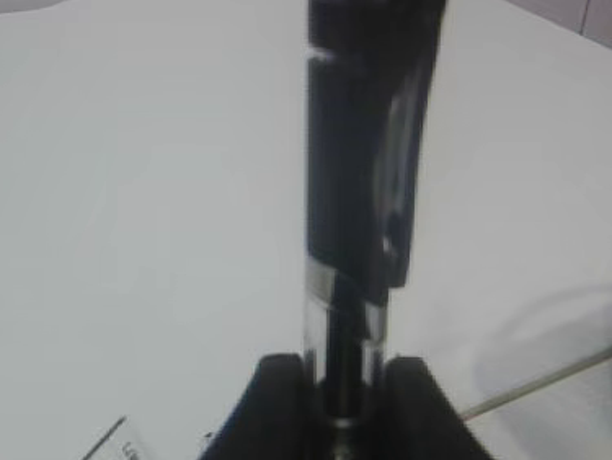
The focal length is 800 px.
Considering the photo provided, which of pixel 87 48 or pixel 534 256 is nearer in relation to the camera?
pixel 534 256

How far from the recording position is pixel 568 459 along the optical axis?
33.7 cm

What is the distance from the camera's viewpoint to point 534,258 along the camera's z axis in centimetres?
45.4

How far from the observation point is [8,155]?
1.721ft

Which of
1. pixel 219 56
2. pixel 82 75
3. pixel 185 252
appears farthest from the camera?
pixel 219 56

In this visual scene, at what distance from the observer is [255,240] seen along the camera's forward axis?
1.500ft

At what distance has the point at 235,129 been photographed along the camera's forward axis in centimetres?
56.9

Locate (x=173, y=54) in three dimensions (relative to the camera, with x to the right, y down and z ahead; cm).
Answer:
(-11.1, -14.7, 67.3)

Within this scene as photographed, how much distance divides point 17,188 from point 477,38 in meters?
0.439

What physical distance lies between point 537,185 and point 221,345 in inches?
9.77

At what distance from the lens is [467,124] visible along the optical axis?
58.8 cm

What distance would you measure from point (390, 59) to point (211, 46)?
2.059 feet

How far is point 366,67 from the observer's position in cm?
8.9

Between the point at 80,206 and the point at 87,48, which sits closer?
the point at 80,206

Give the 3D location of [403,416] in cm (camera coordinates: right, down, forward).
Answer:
(1.2, 2.3, 9.9)

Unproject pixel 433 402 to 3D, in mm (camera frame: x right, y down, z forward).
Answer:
(16, 22, 102)

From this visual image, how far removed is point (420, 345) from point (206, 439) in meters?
0.114

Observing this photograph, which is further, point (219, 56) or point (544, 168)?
point (219, 56)

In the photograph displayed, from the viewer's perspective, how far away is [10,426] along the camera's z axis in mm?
341

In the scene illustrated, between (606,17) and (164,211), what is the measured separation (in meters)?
0.892

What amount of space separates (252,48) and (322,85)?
0.619m

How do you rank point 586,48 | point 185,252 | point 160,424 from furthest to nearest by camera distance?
point 586,48 → point 185,252 → point 160,424

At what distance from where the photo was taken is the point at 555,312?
0.414 metres
